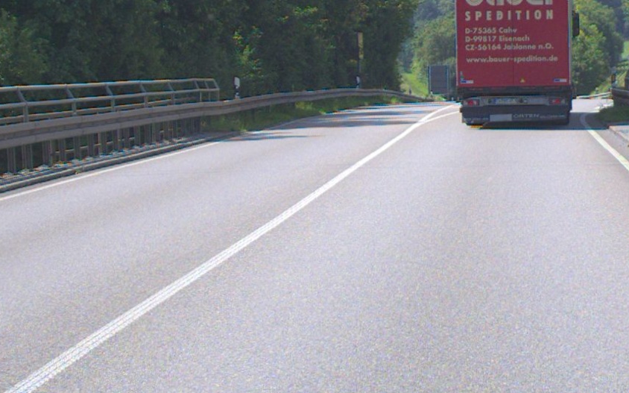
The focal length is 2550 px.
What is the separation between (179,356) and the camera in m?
13.3

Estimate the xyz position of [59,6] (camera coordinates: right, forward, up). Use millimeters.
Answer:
(-5914, 59505, 4373)

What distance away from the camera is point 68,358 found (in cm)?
1329

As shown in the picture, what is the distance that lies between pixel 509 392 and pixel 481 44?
145 ft

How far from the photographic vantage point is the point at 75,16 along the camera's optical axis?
57474 millimetres

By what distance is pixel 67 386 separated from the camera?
12239 mm

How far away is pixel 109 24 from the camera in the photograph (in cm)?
5751

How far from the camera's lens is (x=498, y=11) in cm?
5604

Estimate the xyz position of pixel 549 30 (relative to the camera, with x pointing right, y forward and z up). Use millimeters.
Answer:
(5170, 55974, 3607)

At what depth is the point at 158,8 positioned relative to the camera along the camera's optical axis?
59792mm

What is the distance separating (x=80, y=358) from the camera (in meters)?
13.3

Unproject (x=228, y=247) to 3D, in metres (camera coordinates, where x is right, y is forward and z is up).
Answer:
(-0.71, 21.12, -0.42)

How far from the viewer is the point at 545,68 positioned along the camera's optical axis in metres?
56.1
